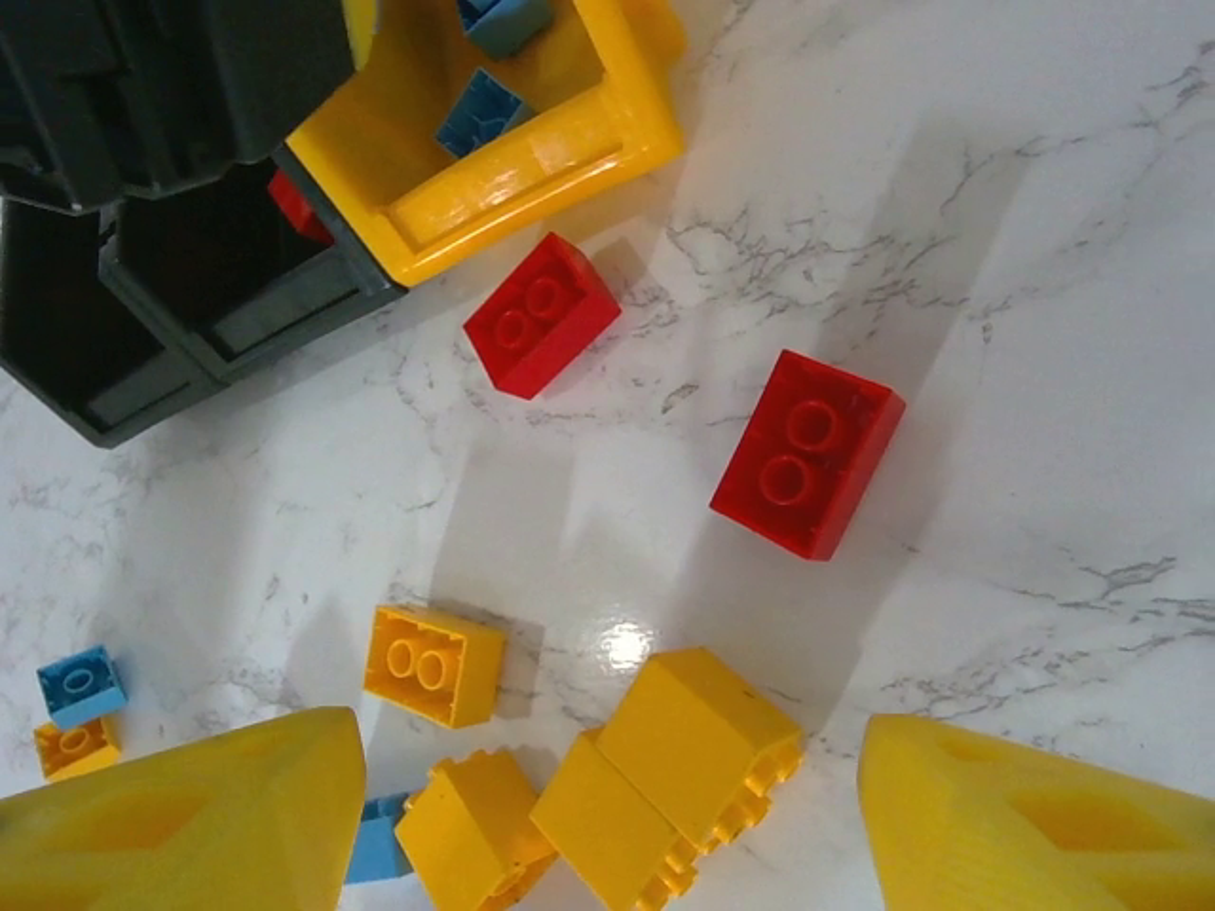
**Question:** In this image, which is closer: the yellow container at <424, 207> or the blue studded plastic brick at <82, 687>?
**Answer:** yellow container

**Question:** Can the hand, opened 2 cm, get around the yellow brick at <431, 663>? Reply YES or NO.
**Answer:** NO.

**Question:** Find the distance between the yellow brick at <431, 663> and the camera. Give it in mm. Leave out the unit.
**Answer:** 261

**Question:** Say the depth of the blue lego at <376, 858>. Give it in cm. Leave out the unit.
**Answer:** 24.6

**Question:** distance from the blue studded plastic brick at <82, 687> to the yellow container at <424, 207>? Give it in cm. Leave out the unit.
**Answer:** 33.9

